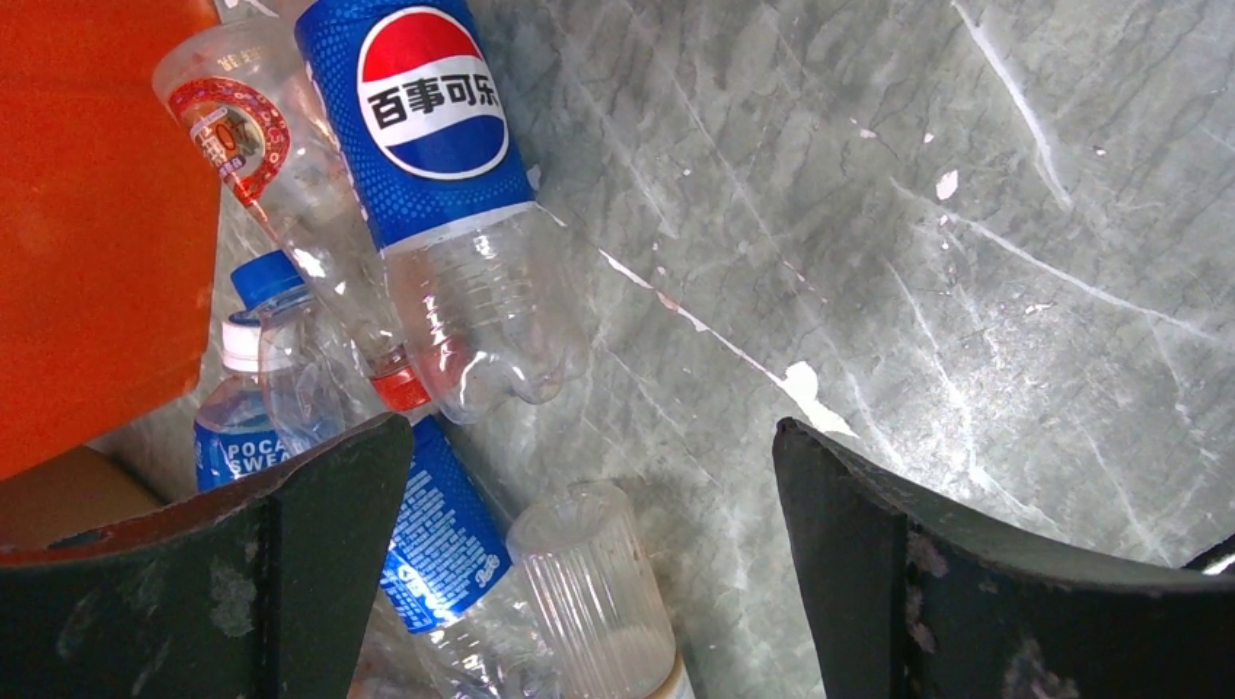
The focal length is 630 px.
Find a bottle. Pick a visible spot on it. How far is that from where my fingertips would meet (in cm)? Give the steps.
Where the fingertips would meet: at (590, 427), depth ~ 14.9 cm
Bottle: at (465, 233), depth ~ 20.1 cm
Ahead = object depth - fingertip depth = 20.1 - 14.9 = 5.2 cm
Right of the fingertips ~ -4.2 cm
Down from the fingertips ~ -5.6 cm
Total distance = sqrt(ahead**2 + right**2 + down**2) = sqrt(5.2**2 + (-4.2)**2 + (-5.6)**2) = 8.7 cm
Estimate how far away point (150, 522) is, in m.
0.084
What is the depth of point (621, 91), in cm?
21.7
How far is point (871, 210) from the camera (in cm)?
20.0
